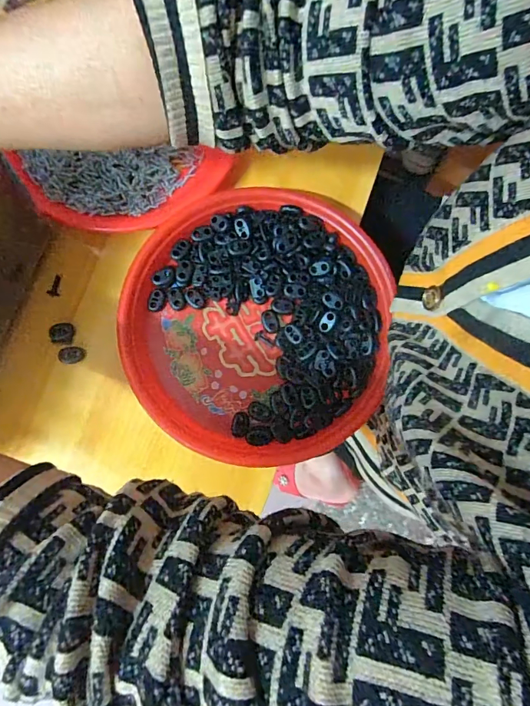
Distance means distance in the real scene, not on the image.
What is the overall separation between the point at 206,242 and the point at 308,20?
0.701ft

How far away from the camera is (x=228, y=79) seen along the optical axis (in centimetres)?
21.2

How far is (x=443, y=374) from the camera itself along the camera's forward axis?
24.6cm

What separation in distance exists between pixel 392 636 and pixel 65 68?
28.0cm

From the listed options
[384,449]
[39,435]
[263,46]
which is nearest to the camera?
[263,46]

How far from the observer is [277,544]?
0.552 feet

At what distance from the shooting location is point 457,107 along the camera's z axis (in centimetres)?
19.5

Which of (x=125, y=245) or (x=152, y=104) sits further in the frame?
(x=125, y=245)

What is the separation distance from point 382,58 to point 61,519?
24.3cm

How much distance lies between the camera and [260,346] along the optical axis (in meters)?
0.387

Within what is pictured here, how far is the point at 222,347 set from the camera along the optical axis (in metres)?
0.388

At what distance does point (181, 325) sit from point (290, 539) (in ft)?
0.833

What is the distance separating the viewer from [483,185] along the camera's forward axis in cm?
21.4

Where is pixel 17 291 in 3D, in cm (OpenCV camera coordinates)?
(-22.3, -5.5, 38.7)

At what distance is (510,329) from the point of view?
215mm

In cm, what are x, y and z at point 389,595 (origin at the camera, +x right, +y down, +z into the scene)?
(4.1, 8.1, 14.3)

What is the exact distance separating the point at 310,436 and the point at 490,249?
0.673 ft

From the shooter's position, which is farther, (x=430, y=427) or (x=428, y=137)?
(x=428, y=137)

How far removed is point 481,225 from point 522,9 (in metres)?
0.090

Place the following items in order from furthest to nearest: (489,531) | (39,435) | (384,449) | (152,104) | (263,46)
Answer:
1. (384,449)
2. (39,435)
3. (152,104)
4. (263,46)
5. (489,531)

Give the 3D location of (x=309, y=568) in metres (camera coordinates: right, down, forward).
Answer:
(0.016, 0.078, 0.156)

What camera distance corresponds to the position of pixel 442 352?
0.857 ft

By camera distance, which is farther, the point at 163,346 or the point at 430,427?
the point at 163,346
